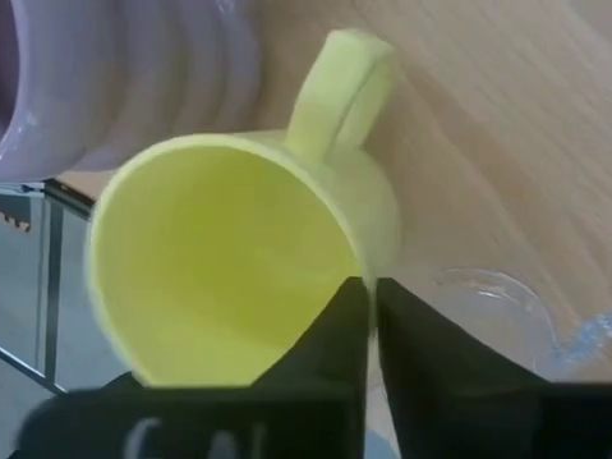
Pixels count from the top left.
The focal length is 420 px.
> Which way, left or right in the camera view, would the tumbler at [509, 313] need to slide to close the horizontal gap with the purple mug at [120, 64]?
left
> Suppose the purple mug at [120, 64] and the tumbler at [509, 313] were aligned directly in front of the lens, one behind the other. Which would hide the other, the purple mug at [120, 64] or the tumbler at [509, 313]?
the purple mug
> After rotating the image 180 degrees, is the yellow-green mug at [228, 257] on the left or right of the purple mug at [120, 64]?
left
> To stop the yellow-green mug at [228, 257] from being pushed sideways into the tumbler at [509, 313], which side of the yellow-green mug at [228, 257] should a stopper go on, right or left, as the camera sees it?
right
